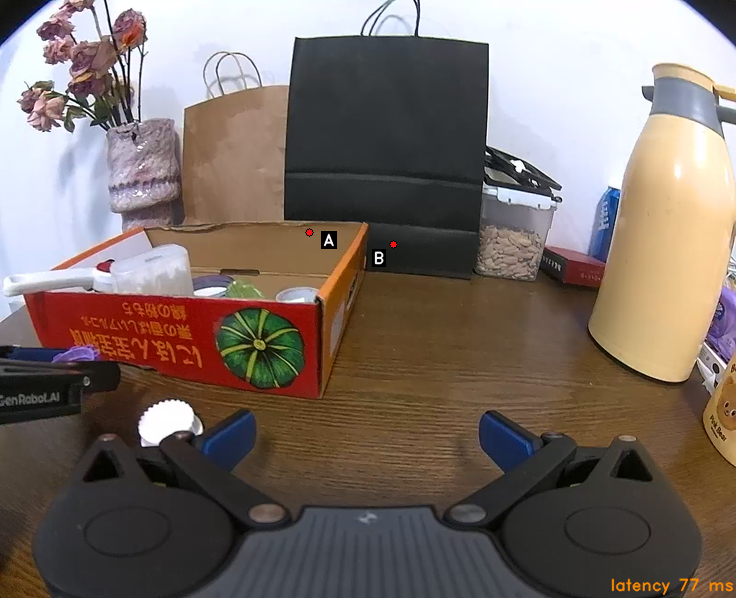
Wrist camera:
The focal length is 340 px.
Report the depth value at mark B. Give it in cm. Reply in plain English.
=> The scene depth at mark B is 42.9 centimeters.
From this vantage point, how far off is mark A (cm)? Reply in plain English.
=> The scene depth at mark A is 38.8 centimeters.
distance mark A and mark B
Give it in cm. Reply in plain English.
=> From mark A to mark B it is 10.9 centimeters.
